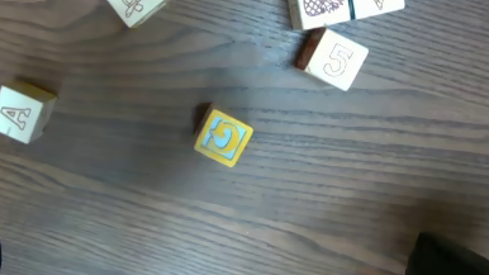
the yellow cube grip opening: 3.0 cm
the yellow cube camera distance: 26.5 cm
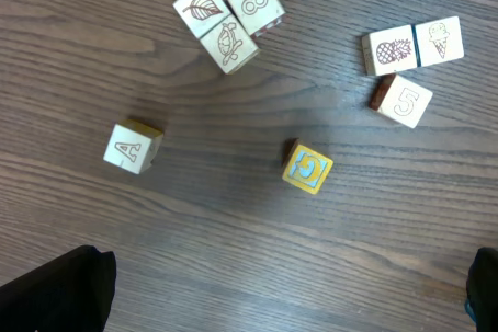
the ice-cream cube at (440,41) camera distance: 24.7 cm
